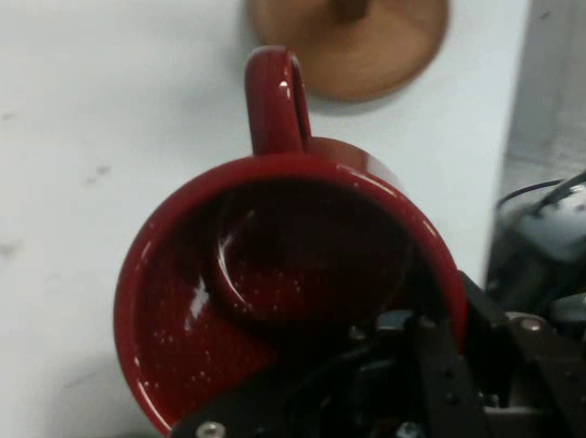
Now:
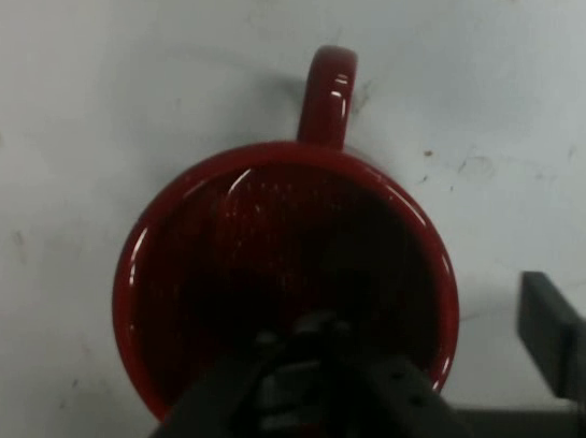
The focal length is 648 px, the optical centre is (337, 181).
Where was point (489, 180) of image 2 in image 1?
[89, 284]
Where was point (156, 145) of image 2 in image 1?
out of view
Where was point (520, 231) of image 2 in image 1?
[109, 312]
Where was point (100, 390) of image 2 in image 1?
out of view
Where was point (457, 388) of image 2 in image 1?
[77, 421]
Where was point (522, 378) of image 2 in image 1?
[117, 408]
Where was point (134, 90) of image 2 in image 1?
out of view
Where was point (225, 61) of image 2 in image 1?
out of view
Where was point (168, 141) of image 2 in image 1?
out of view
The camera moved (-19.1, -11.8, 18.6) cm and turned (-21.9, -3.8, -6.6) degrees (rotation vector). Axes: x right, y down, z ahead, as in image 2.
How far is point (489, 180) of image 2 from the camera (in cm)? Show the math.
Same point in image 1: (89, 284)
Lens distortion: small
Corrected for the turn = (89, 284) rotated by (21.9, 3.8, 6.6) degrees = (137, 7)
Parallax in x = 137 - 489 = -352 px
Pixels from centre = 137 - 337 = -200 px
Depth = (focal length * move right - pixels from centre * move ahead) / parallax = (648 * (-19.1) - (-200) * 18.6) / (-352) = (-12376.8 - (-3720)) / (-352) = -8656.8 / (-352) = 24.6 cm
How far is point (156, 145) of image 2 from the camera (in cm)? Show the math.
Same point in image 1: out of view, so can't triangulate
Depth by eye ~ 25.4 cm
